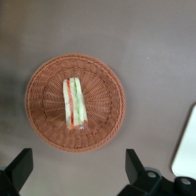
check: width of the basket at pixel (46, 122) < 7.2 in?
no
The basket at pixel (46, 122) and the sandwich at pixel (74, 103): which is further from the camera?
basket
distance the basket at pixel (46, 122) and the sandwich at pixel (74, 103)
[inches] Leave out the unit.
5.7
